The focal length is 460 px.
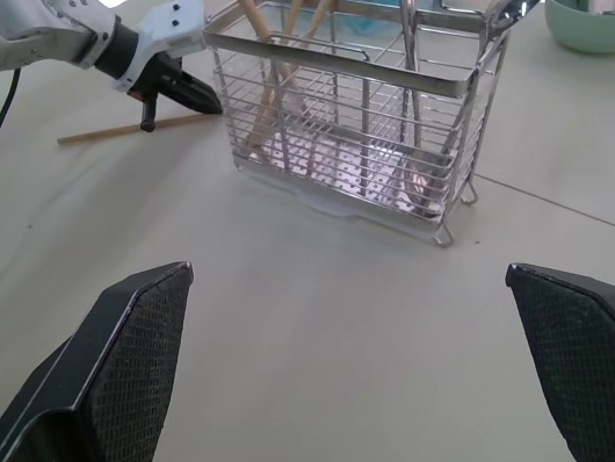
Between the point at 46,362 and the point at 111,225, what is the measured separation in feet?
1.207

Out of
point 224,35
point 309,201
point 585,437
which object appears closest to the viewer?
point 585,437

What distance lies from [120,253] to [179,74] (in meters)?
0.192

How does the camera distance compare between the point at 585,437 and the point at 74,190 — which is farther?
the point at 74,190

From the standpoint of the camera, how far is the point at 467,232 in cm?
36.6

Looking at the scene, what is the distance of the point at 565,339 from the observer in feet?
0.273

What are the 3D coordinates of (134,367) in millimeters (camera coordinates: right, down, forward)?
(-27, 21, 68)

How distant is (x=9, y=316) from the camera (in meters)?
0.339

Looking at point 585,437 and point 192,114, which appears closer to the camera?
point 585,437

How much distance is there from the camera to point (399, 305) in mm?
323

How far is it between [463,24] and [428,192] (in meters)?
0.117

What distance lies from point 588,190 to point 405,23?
0.683 ft

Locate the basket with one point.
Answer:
[354, 113]

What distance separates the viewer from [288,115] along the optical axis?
0.373 metres

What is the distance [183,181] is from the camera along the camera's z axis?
17.12 inches

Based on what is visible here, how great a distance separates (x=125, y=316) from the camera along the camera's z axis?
0.223 ft

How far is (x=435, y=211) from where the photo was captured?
1.195 feet

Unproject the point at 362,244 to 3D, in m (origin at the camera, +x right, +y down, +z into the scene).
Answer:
(0.043, 0.011, 0.364)
